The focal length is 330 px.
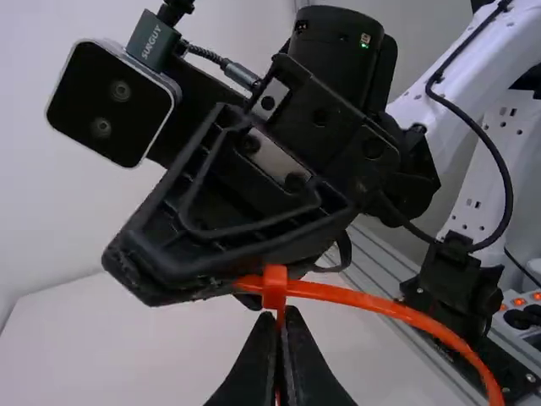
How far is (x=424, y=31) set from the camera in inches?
35.28

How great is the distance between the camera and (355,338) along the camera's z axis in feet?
1.788

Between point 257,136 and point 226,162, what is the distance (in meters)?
0.015

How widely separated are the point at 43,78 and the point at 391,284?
770mm

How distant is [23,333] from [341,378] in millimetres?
632

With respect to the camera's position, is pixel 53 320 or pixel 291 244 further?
pixel 53 320

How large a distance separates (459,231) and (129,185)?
0.687 meters

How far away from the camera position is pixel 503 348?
46.3 centimetres

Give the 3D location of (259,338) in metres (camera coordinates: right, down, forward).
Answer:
(-0.004, 0.030, 0.073)

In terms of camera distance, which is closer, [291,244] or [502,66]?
[291,244]

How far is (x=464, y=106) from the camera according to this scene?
27.5 centimetres

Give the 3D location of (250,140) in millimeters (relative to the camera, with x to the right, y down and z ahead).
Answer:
(-10, -24, 124)

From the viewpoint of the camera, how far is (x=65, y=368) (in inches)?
22.27

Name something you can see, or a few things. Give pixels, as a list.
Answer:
- red cable tie [275, 288]

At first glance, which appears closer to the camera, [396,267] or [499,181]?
[499,181]

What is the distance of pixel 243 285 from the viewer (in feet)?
0.306

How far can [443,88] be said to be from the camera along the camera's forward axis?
0.889 ft

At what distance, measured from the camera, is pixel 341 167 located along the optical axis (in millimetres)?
127
